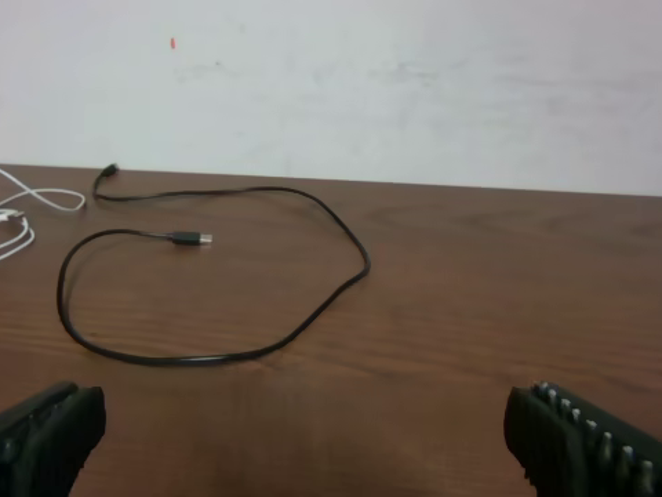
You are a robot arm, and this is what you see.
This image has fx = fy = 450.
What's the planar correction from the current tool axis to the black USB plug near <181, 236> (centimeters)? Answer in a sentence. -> You'd move 13.2 centimetres left and 12.0 centimetres down.
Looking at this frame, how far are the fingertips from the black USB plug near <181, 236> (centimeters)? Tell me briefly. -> Around 39.5 centimetres, I'd say.
